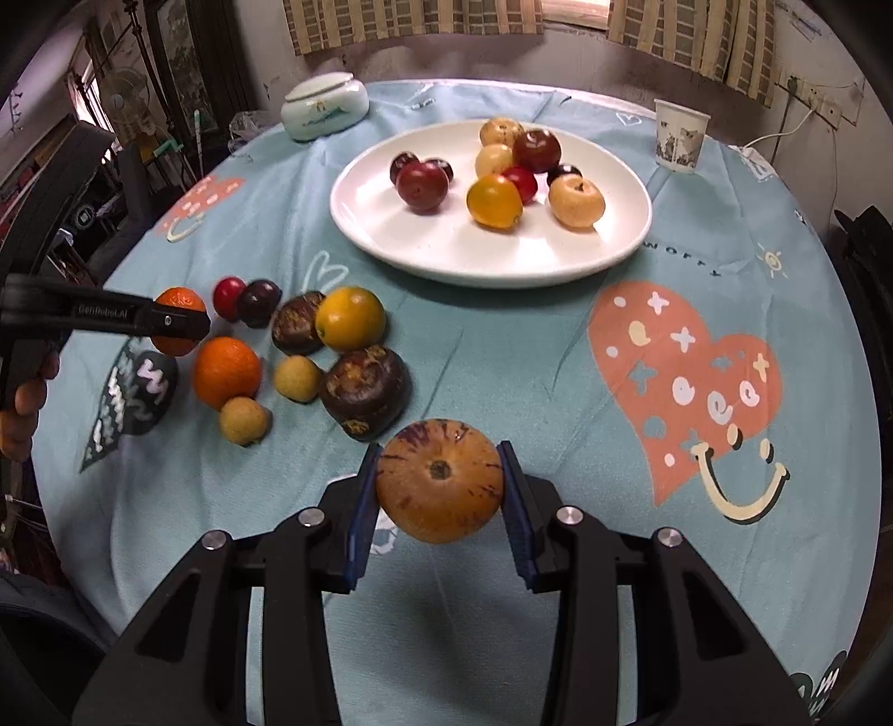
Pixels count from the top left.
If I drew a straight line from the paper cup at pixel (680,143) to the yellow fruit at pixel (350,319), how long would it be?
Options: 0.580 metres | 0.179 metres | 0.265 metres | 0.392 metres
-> 0.392 metres
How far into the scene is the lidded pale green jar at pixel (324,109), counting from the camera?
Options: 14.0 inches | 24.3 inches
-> 14.0 inches
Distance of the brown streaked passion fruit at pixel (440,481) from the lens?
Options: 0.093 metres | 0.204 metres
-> 0.093 metres
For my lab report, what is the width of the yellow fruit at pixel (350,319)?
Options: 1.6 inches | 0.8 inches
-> 1.6 inches
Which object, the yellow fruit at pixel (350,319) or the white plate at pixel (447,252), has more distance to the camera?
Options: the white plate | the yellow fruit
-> the white plate
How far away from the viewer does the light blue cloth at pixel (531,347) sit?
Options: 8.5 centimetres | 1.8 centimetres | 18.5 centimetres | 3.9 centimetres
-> 18.5 centimetres
